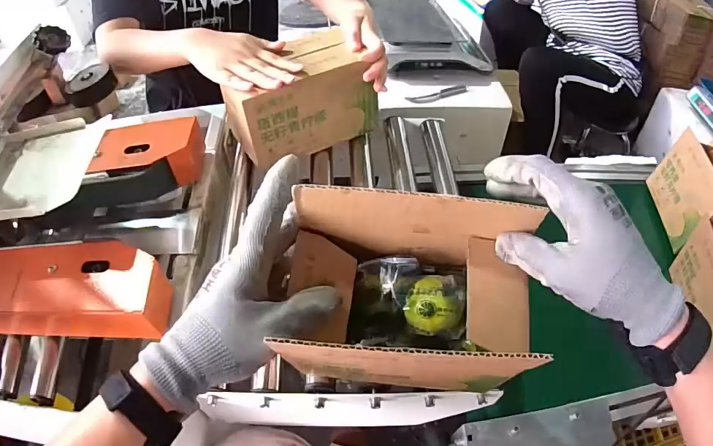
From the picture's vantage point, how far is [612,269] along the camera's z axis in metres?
0.258

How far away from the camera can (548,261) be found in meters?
0.288

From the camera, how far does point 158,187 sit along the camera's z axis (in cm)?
56.7

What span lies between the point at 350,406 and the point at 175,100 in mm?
729

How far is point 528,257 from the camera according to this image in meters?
0.301

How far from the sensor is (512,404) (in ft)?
1.773

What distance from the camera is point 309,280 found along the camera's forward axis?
33.2 cm

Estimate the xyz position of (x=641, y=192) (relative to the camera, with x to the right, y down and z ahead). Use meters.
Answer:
(0.605, -0.085, 0.811)

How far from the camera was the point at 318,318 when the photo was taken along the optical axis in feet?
1.011

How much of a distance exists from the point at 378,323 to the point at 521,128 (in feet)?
3.475

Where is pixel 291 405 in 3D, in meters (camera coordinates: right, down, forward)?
(-0.060, 0.174, 0.403)

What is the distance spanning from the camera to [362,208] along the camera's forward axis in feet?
1.039

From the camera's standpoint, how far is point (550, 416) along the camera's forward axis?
1.715ft

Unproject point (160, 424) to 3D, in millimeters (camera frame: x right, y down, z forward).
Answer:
(-129, 132, 255)

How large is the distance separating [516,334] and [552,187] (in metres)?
0.105
